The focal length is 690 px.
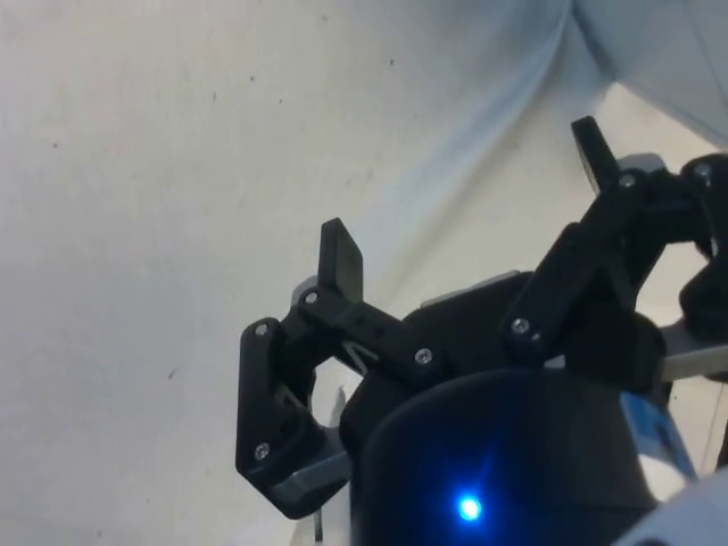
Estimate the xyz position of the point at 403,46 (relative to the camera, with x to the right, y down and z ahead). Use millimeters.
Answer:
(26, -171, 496)

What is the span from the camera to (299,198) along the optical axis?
54.6 cm

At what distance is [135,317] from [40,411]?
133 millimetres

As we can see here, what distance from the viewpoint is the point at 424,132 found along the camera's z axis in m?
0.533

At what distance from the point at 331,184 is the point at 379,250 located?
7.3cm

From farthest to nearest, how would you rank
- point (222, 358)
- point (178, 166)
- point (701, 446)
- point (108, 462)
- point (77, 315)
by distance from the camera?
point (701, 446) → point (108, 462) → point (222, 358) → point (77, 315) → point (178, 166)

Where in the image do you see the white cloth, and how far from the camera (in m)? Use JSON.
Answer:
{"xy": [171, 171], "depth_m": 0.519}

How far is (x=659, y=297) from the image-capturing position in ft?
2.154

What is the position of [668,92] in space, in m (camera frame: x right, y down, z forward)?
(0.189, -0.120, 0.436)

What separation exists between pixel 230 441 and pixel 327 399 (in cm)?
10.3

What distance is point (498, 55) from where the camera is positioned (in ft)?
1.674

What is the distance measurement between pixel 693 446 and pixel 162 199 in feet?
2.060

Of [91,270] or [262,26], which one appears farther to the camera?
[91,270]

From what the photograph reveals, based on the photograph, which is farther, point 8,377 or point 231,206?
point 8,377

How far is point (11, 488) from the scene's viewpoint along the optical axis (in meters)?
0.663

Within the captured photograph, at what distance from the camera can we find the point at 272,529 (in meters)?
0.744

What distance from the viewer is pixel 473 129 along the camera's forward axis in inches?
21.11

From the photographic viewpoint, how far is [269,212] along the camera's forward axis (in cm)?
54.8
